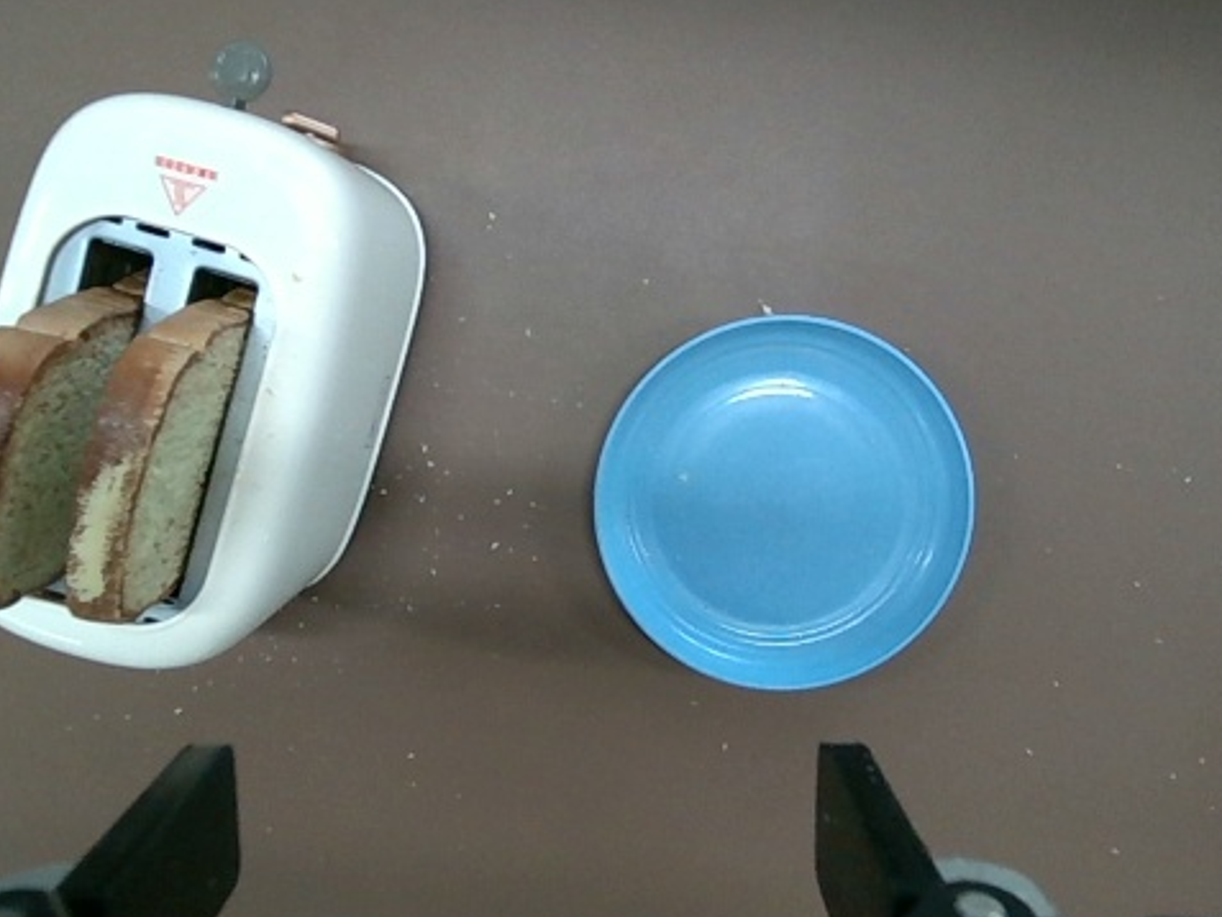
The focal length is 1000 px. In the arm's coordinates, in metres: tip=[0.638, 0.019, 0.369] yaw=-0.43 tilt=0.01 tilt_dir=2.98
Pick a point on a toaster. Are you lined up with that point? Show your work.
Toaster: pixel (316, 354)
Where the gripper would land: (579, 443)
Error right in the picture ≈ -0.096 m
Error up in the picture ≈ 0.058 m
Picture right, in the arm's axes = (cos(yaw), sin(yaw)) = (cos(-0.43), sin(-0.43)) = (0.909, -0.417)
Picture up, in the arm's axes = (-sin(yaw), cos(yaw)) = (0.417, 0.909)
Move = error right * picture right + error up * picture up = -0.096 * (0.909, -0.417) + 0.058 * (0.417, 0.909) = (-0.063, 0.093) m
Goal = tip + move = (0.638, 0.019) + (-0.063, 0.093) = (0.575, 0.112) m
Distance to move = sqrt((-0.063)^2 + 0.093^2) = 0.112 m
Lined up (within 0.02 m)? 0.112 >= 0.02, so no
